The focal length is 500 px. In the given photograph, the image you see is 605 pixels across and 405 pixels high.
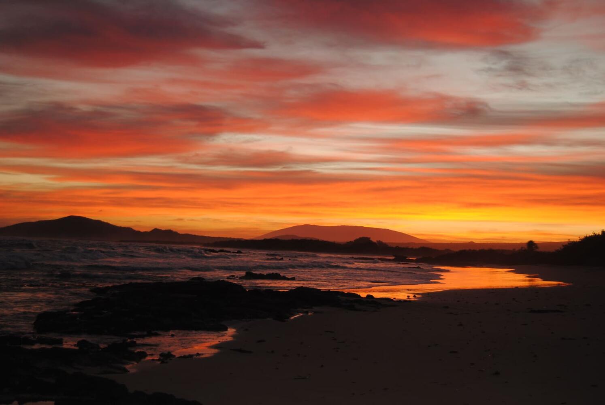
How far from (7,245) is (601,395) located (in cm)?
5462

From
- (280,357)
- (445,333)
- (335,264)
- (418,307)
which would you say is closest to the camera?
(280,357)

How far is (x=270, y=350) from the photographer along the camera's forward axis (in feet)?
31.7

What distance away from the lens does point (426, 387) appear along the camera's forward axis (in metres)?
6.91

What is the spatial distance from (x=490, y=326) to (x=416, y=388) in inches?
233

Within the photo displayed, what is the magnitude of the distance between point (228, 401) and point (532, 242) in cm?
6628

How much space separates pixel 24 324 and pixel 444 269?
4288 centimetres

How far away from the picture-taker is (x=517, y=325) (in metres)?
12.1

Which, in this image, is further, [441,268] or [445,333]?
[441,268]

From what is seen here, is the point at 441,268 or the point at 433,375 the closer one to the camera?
the point at 433,375

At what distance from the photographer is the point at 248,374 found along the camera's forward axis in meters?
7.73

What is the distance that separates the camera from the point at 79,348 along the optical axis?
8.99 metres

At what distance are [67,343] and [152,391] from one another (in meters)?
3.96

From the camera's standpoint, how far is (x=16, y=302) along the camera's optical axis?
14.5 metres

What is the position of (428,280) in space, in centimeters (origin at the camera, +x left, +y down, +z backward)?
(-780, 485, -3100)

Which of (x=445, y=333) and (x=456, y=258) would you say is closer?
(x=445, y=333)

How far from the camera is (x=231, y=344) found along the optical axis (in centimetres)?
1023

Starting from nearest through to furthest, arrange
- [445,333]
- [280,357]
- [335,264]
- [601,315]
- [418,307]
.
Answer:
[280,357] < [445,333] < [601,315] < [418,307] < [335,264]

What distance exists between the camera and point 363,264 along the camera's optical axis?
49656 mm

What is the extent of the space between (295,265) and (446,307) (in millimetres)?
26045

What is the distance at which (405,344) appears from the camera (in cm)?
1009

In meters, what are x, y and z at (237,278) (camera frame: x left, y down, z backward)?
(3.65, 4.26, -27.95)

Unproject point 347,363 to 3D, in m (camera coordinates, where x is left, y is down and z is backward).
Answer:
(-0.77, 2.74, -8.55)
